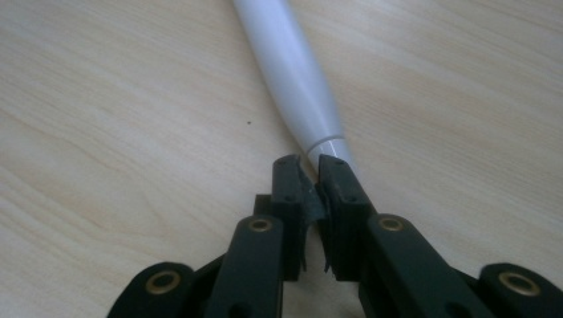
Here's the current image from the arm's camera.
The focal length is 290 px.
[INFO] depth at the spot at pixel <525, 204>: 5.0 inches
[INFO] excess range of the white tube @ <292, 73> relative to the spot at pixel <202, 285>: 2.0 inches
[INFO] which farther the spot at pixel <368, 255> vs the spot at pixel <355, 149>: The spot at pixel <355, 149>
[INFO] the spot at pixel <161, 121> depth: 5.4 inches
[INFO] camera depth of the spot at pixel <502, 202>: 5.0 inches
